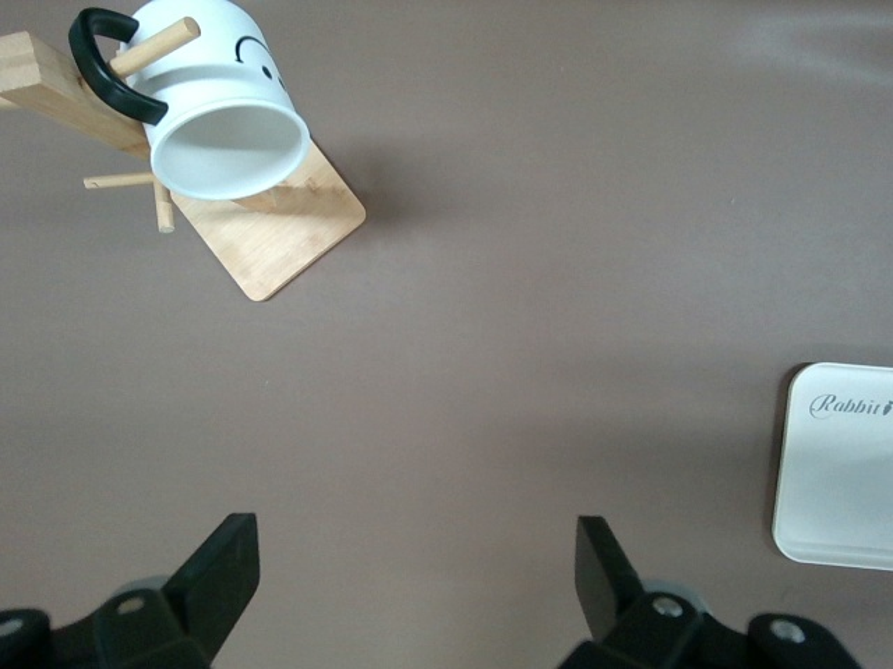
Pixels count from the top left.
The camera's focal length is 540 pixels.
What up/down adjustment of the end effector, in its own frame, centers it on the cup @ <209, 156> (cm)? Reply in plain English.
In the gripper's frame, the cup @ <209, 156> sits relative to its pointing line, up or down, at 16.0 cm up.
Still short of the cup @ <209, 156> after the jaws advance 40 cm straight ahead?
nope
Gripper needs to go left or right to reach the cup @ <209, 156>? Reply in plain English.
From the hand's current position, the cup @ <209, 156> is to the left.
